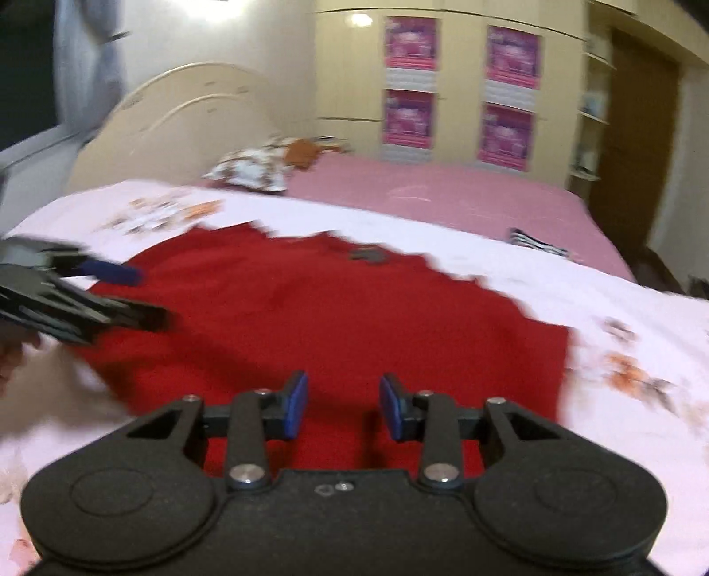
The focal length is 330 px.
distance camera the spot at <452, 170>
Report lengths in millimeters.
1619 mm
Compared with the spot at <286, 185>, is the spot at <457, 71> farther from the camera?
Yes
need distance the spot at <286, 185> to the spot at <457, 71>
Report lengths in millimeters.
1572 mm
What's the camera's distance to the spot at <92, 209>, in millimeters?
541 mm
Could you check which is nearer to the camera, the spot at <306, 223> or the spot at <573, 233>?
The spot at <306, 223>
